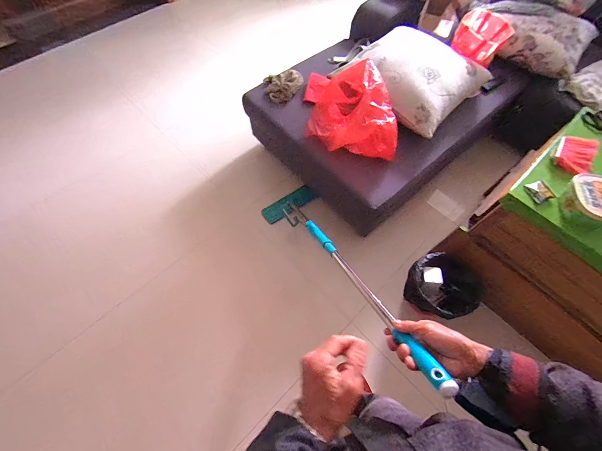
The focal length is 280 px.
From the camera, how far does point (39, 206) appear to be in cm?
200.7

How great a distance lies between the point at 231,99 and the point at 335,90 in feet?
3.77

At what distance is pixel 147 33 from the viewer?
2131 mm

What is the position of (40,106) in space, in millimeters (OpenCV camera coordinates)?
(-1692, -769, 1841)

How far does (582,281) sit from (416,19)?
135.1cm

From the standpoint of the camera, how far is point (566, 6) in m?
1.36

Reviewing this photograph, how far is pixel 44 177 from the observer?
197.2 centimetres

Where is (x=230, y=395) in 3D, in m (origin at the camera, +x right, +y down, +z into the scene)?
(-0.360, 0.868, 1.450)

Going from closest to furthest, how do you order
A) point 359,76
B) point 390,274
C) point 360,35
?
point 359,76 → point 360,35 → point 390,274

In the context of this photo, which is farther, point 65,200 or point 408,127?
point 65,200

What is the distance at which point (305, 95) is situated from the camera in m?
1.34

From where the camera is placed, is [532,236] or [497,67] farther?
[497,67]

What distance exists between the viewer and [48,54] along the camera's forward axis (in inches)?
68.99

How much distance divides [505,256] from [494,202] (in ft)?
0.72

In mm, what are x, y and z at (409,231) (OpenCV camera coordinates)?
(719, 38, 1889)

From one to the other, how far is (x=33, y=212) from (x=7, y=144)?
0.46 metres

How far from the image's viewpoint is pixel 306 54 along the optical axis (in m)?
1.69

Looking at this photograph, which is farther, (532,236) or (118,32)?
(118,32)

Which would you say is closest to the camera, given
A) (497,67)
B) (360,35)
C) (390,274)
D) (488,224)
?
(488,224)

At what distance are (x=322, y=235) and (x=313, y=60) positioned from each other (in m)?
1.26

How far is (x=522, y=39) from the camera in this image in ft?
4.29

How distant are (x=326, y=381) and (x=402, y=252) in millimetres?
1688

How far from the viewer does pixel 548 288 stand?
100.8 centimetres
